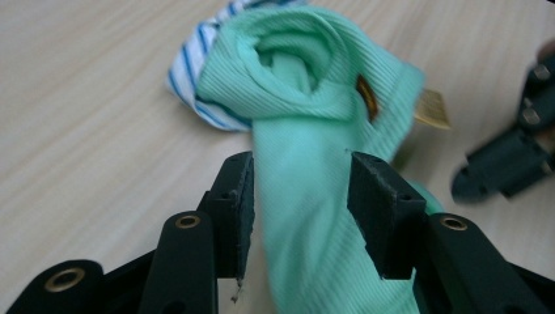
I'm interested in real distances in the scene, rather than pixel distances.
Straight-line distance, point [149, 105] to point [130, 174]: 2.1 inches.
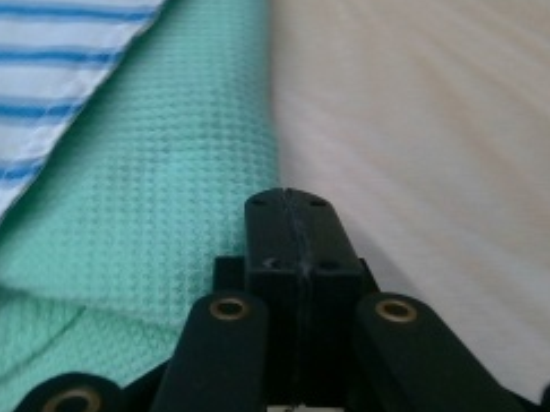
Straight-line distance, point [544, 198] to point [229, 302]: 3.4 inches.
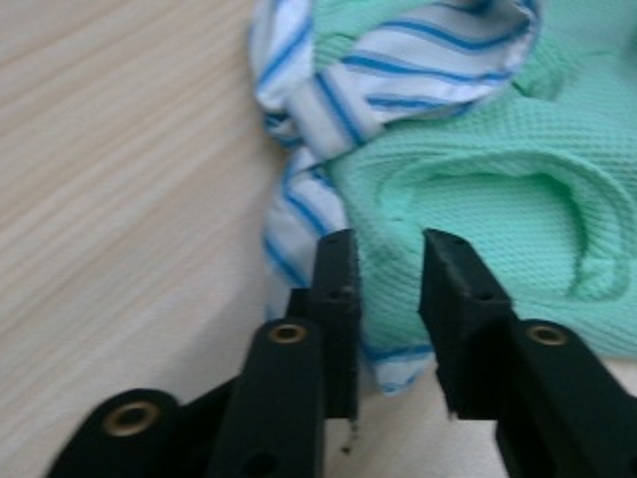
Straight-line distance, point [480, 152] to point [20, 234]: 5.3 inches.
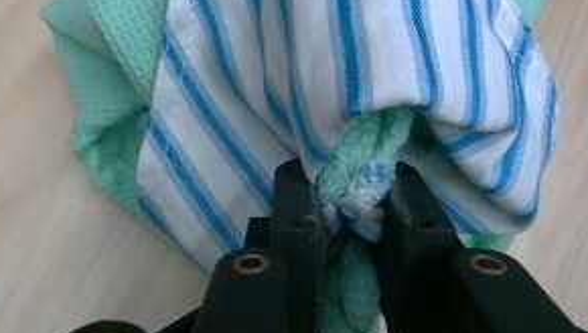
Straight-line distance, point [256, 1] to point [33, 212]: 4.2 inches.
